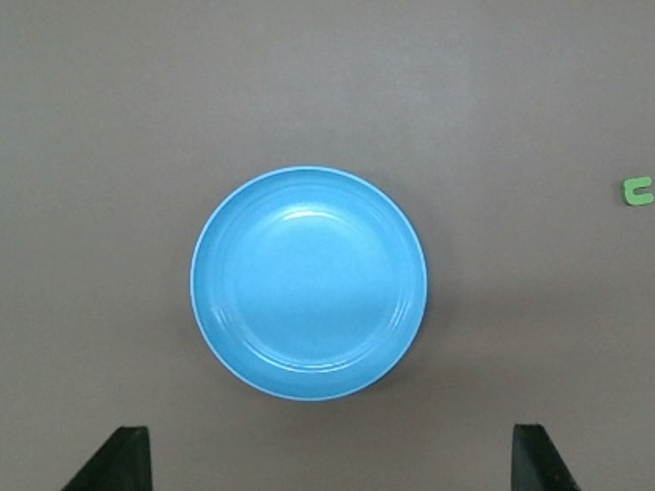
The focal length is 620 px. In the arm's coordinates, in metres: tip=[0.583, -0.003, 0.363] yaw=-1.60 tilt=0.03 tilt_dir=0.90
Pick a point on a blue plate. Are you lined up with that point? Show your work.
Blue plate: pixel (310, 282)
Going straight down, the gripper lands at: (371, 249)
Error right in the image ≈ -0.052 m
Error up in the image ≈ -0.028 m
Image right, in the arm's axes = (cos(yaw), sin(yaw)) = (cos(-1.60), sin(-1.60)) = (-0.029, -1.000)
Image up, in the arm's axes = (-sin(yaw), cos(yaw)) = (1.000, -0.029)
Move = error right · image right + error up · image up = -0.052 · (-0.029, -1.000) + (-0.028) · (1.000, -0.029) = (-0.026, 0.053) m
Target = tip + move = (0.583, -0.003) + (-0.026, 0.053) = (0.557, 0.050) m
Distance to move = √((-0.026)² + 0.053²) = 0.059 m
Lined up (within 0.02 m)? 0.059 ≥ 0.02, so no
